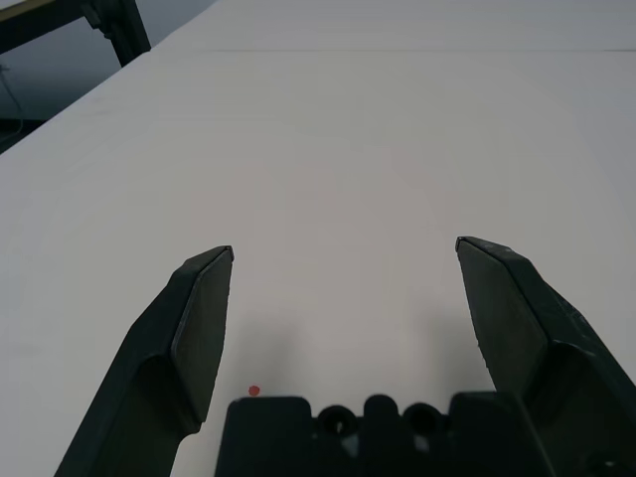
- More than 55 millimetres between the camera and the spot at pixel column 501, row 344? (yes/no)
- yes
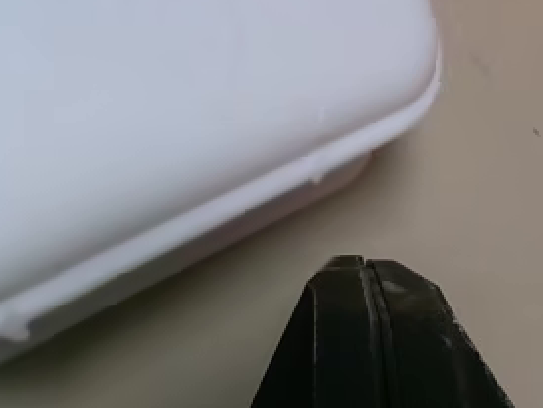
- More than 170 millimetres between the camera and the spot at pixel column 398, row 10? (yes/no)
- no
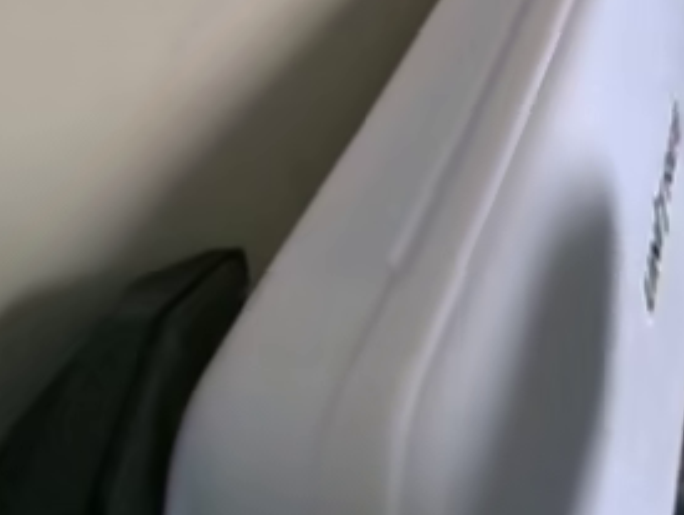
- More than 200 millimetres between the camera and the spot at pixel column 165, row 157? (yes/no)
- no
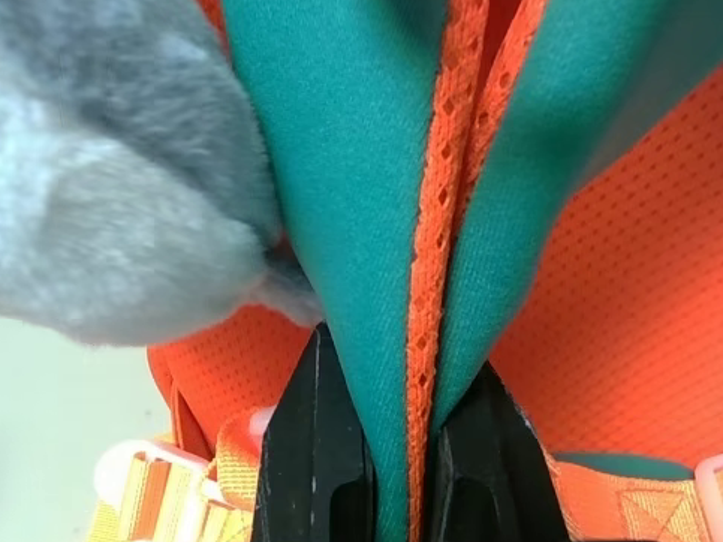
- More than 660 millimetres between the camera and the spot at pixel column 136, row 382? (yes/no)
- no
